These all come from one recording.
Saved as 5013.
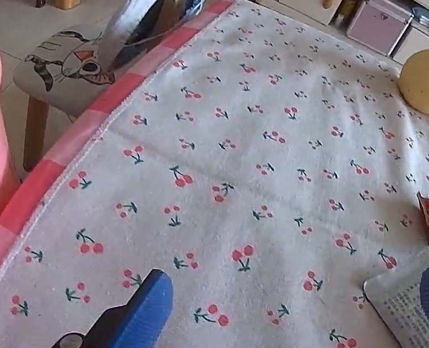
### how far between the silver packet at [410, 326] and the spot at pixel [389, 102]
About 26.5cm, straight-line.

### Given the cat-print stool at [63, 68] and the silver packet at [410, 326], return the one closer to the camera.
I'd say the silver packet.

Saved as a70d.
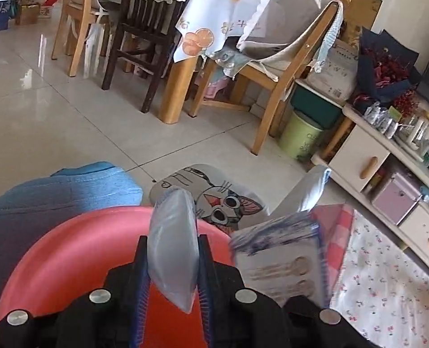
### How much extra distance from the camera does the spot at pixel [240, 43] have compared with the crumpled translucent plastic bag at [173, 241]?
That's about 99.9cm.

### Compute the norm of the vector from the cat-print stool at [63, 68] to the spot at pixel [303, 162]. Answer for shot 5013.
~50.0cm

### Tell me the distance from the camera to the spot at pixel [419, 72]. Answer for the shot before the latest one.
Around 33.1cm.

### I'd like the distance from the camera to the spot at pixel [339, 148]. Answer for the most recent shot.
It's 142.1cm away.

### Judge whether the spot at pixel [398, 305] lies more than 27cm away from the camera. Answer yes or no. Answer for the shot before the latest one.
no

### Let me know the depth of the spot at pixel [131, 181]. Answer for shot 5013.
It's about 21.2cm away.

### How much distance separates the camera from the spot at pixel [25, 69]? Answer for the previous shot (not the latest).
Approximately 54.0cm.

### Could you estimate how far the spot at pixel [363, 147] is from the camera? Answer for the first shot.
Roughly 28.7cm from the viewpoint.

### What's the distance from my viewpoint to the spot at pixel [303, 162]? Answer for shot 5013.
I'd say 25.7cm.

